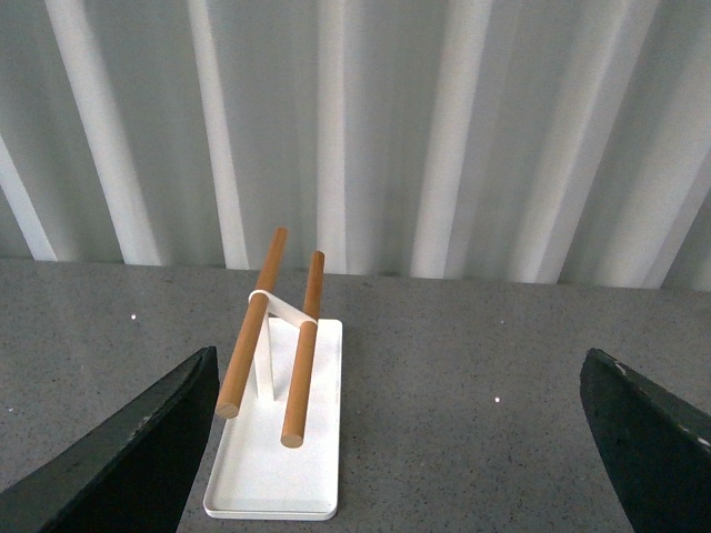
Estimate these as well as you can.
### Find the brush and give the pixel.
no brush in view

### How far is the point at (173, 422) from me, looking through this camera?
approx. 7.8 centimetres

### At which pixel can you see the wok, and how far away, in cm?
can't see any wok

